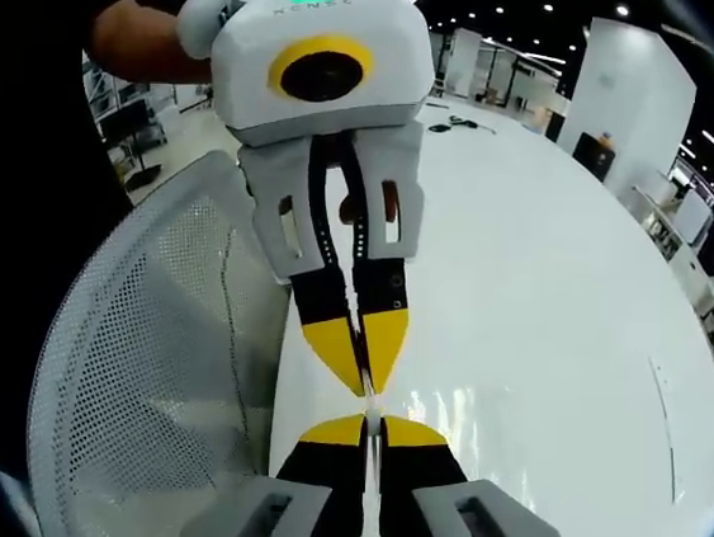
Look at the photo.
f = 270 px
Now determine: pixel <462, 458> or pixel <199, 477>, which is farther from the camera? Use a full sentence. Measured from the camera, the farther of pixel <462, 458> and pixel <199, 477> is pixel <462, 458>.
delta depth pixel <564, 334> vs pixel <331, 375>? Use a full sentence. Relative to the camera, pixel <564, 334> is deeper than pixel <331, 375> by 3.7 cm.
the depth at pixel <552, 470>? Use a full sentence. Looking through the camera, pixel <552, 470> is about 15.2 cm away.
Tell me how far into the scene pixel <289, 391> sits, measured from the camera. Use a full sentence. The camera sees pixel <289, 391> at a depth of 21.4 cm.
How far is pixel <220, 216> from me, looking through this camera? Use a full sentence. The camera sees pixel <220, 216> at a depth of 23.9 cm.
